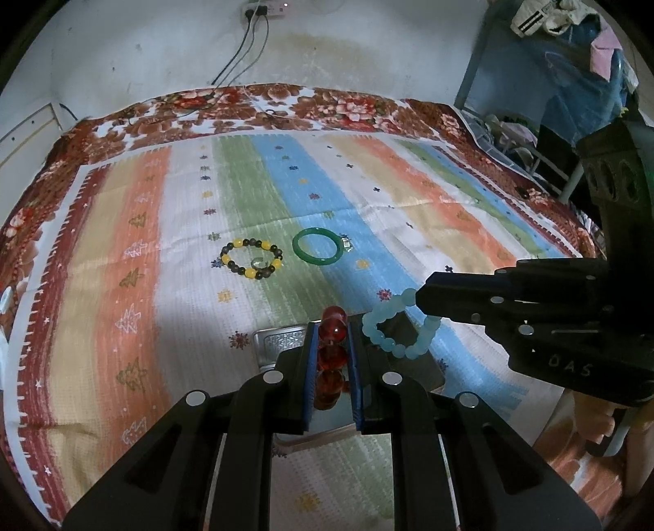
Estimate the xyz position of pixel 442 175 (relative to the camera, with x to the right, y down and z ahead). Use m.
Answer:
(0.344, -0.294, 0.690)

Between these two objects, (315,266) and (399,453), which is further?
(315,266)

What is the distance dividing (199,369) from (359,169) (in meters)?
0.53

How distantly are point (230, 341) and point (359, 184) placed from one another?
411 mm

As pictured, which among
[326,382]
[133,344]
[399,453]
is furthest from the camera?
[133,344]

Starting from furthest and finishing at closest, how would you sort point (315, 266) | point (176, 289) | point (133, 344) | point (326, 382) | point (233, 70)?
point (233, 70) > point (315, 266) > point (176, 289) > point (133, 344) > point (326, 382)

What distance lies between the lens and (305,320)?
0.28m

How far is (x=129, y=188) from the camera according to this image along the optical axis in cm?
37.8

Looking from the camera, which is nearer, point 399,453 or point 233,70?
point 399,453

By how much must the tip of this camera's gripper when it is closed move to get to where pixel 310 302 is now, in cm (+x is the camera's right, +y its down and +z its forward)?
(-2.6, 0.4, 16.8)

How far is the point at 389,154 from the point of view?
692 mm

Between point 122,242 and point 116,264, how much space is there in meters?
0.05

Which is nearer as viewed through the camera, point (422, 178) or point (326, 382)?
point (326, 382)

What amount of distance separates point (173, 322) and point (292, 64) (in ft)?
3.59

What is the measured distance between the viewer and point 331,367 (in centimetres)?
11.3

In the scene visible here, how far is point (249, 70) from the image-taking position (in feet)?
2.49

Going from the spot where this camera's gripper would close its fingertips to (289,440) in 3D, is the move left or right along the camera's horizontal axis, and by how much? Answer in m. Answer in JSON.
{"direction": "left", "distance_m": 0.027}

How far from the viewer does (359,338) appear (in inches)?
4.15

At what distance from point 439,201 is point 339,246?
12.98 inches

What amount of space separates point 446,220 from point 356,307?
32.7 cm

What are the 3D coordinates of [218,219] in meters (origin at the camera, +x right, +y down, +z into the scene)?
(-0.179, -0.079, 0.363)

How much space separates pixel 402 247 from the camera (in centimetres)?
40.0

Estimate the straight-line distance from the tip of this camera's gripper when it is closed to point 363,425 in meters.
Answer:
0.07

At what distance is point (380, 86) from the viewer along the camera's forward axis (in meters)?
1.00

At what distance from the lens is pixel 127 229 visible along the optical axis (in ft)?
1.02

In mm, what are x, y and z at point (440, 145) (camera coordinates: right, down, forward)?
(487, -554, 948)

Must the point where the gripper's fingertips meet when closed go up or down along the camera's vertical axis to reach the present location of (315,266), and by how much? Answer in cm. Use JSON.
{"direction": "up", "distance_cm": 4.0}
